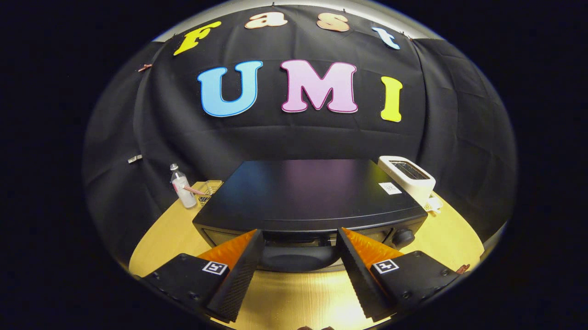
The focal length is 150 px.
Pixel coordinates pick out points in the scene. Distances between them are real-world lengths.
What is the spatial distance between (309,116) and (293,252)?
617 mm

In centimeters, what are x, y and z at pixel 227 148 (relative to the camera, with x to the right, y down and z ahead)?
(-32.8, -12.1, 63.1)

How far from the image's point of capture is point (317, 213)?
17.3cm

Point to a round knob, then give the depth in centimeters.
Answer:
(404, 237), 15.2 centimeters

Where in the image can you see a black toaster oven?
(308, 192)

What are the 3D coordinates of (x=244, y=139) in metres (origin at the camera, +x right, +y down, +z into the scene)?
(-0.240, -0.164, 0.627)

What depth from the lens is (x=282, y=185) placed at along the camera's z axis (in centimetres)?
23.7

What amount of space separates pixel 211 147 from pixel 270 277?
2.104 feet

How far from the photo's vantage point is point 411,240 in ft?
0.494

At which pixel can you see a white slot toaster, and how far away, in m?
(408,177), 0.307 m

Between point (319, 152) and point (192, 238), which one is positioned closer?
point (192, 238)

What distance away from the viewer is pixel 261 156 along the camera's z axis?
674 mm

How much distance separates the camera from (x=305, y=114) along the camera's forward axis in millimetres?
615

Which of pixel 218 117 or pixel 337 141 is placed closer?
pixel 218 117

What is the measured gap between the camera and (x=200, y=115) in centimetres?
54.1

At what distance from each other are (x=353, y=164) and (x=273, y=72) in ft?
1.848

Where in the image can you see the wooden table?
[165, 238]

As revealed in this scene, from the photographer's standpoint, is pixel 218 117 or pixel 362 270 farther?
pixel 218 117

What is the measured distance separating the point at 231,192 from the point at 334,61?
734 mm

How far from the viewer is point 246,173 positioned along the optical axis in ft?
0.908

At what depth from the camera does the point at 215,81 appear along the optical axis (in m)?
0.482

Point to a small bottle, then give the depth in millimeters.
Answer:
(182, 193), 375 millimeters
